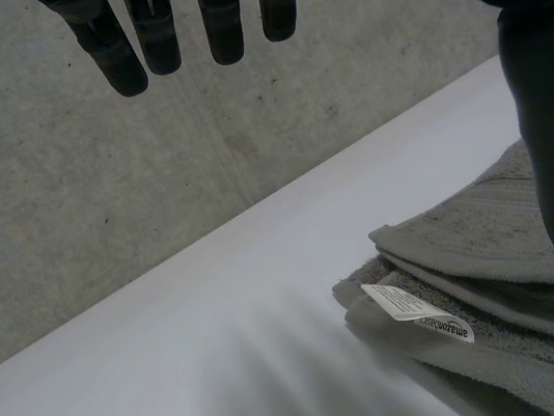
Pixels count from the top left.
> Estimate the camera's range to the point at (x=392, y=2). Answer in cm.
About 75.8 centimeters
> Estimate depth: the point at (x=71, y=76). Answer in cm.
About 57.8 centimeters
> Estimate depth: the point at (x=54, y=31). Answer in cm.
About 56.5 centimeters
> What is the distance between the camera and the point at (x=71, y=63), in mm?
About 577 millimeters
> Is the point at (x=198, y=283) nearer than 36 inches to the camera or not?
Yes
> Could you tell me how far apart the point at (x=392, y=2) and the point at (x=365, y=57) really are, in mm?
About 125 millimeters
